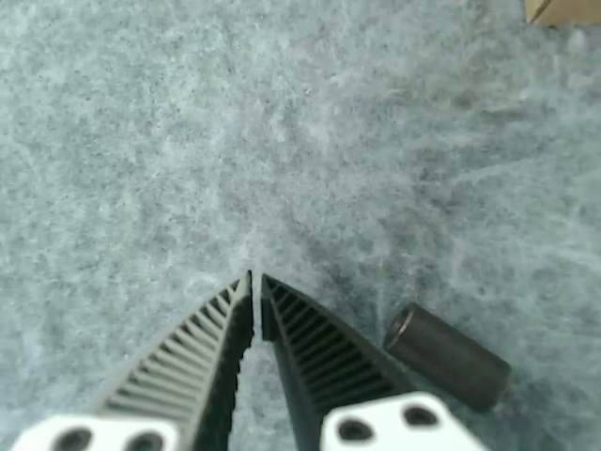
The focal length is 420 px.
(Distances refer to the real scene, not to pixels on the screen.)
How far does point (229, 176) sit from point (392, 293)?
0.069m

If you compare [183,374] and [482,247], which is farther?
[482,247]

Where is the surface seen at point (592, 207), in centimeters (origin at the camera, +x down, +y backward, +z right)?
(-0.7, -13.7, 9.4)

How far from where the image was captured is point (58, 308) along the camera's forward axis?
0.150m

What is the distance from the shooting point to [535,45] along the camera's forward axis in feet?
0.484

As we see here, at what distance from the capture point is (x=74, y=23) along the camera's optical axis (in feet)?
0.540

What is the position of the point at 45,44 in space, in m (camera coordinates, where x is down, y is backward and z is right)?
(-0.072, -0.164, -0.099)

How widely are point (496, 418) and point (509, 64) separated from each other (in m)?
0.118

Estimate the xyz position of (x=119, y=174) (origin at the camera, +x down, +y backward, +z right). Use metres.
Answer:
(-0.020, -0.154, -0.066)

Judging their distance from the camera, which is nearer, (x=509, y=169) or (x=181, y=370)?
(x=181, y=370)

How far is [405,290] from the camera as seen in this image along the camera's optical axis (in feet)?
0.457

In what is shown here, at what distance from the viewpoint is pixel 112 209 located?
0.502 ft

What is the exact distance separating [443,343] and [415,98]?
83mm

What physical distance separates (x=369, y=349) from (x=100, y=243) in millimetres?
106

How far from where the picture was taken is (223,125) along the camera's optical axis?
154 mm

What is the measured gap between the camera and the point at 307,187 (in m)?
0.146

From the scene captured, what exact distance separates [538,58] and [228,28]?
11.1cm

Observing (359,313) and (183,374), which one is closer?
(183,374)

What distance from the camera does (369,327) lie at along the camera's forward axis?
0.140m

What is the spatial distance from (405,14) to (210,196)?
96mm

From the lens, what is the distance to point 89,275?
15.1 cm
